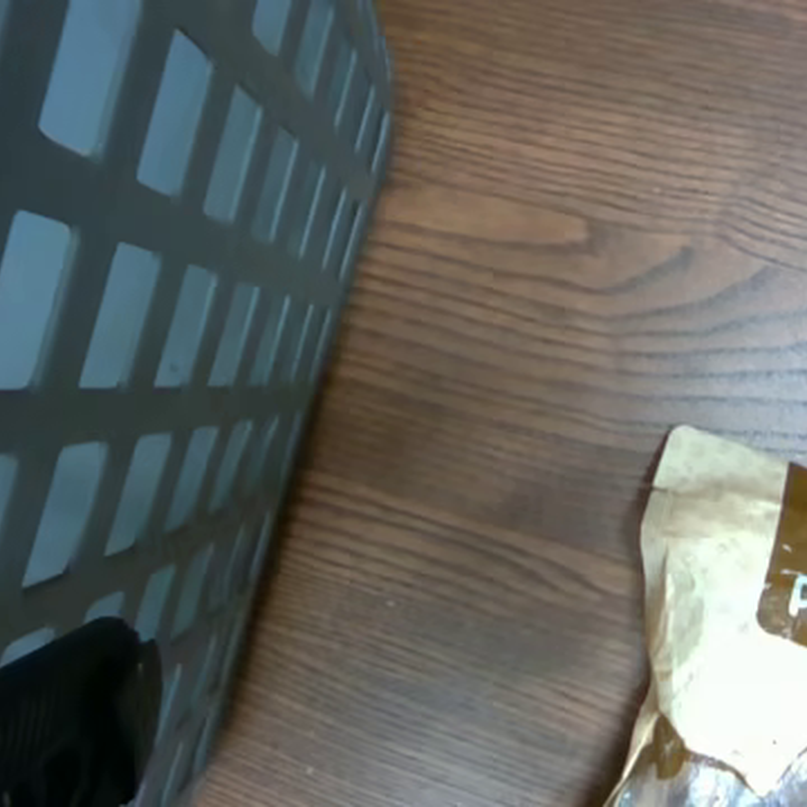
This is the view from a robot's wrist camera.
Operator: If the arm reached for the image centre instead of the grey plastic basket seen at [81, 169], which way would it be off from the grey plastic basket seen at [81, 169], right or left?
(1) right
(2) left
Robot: 1
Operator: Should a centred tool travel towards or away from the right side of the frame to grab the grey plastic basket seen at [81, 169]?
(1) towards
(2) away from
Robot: 2
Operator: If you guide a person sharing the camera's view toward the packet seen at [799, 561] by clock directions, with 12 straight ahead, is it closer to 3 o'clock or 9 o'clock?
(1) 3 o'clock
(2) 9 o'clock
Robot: 1
